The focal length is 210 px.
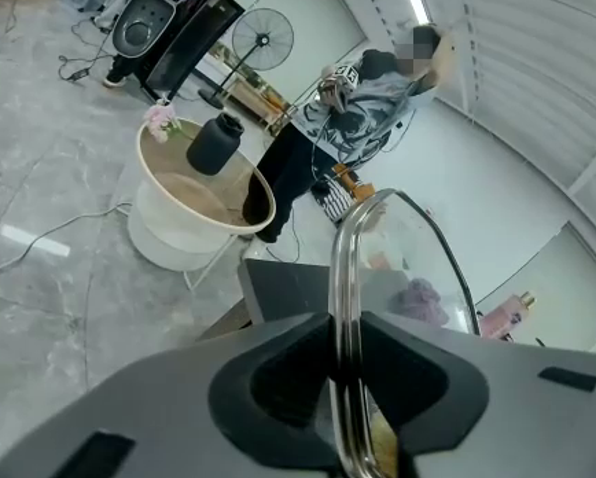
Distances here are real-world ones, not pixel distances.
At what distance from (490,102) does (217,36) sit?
3.44 m

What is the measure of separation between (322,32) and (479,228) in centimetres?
408.9

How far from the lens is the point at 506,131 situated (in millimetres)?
1766

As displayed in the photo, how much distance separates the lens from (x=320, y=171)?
951 mm

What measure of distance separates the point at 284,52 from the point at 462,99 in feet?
9.47

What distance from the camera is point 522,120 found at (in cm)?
139.7

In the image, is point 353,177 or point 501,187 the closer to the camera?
point 501,187

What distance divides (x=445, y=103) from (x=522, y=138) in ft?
4.72

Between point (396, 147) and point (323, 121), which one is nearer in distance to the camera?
point (323, 121)

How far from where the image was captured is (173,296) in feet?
2.71

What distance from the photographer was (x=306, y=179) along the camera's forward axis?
0.98 m

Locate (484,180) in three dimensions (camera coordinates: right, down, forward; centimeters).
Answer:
(254.1, -75.1, 206.2)

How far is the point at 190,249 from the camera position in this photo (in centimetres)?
79.6

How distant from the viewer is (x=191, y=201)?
3.274 ft

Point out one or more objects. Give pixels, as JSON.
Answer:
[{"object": "glass pot lid", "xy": [431, 267]}]

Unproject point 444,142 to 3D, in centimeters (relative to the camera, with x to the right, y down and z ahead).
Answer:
(225.3, -149.4, 248.6)

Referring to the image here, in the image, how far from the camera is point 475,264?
2.08 metres

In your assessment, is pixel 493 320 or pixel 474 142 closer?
pixel 493 320
